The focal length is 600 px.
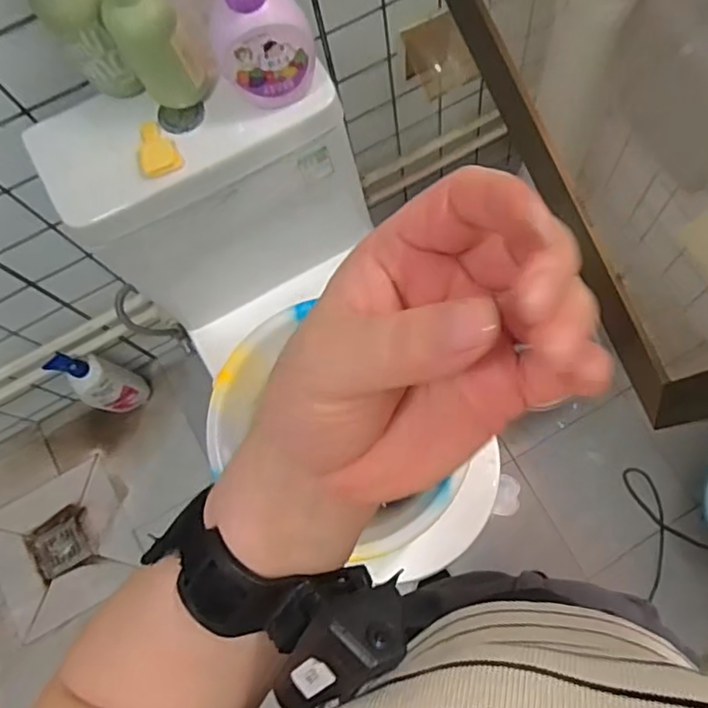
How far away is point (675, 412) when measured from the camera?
1.177 feet

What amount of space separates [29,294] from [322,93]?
25.56 inches

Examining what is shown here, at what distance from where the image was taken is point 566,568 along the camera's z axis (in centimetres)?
120.6

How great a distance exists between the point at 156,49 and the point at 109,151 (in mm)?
214

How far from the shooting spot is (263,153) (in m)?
0.772

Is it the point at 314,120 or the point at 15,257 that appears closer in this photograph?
the point at 314,120

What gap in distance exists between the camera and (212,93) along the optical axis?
76.3 cm

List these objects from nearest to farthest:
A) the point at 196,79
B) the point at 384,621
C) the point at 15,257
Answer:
the point at 384,621 < the point at 196,79 < the point at 15,257

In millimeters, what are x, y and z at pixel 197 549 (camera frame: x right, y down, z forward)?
(-58, 76, 241)

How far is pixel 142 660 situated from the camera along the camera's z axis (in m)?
0.261

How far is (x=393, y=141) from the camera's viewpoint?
3.934 ft

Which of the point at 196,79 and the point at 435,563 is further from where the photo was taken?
the point at 435,563

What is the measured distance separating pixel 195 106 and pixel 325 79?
0.157 metres

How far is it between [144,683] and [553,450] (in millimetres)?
1190

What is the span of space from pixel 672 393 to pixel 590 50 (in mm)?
758

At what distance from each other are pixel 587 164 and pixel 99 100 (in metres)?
0.956

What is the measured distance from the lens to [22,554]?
1.380 meters

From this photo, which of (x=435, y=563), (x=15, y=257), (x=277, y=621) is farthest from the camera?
(x=15, y=257)

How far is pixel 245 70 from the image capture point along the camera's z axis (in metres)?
0.682

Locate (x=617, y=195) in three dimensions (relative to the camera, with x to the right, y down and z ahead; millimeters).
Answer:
(589, -349, 1268)

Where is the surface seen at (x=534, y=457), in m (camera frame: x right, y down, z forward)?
(0.423, 0.241, 1.331)

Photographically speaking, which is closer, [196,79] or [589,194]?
[196,79]

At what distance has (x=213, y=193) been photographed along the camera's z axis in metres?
0.817
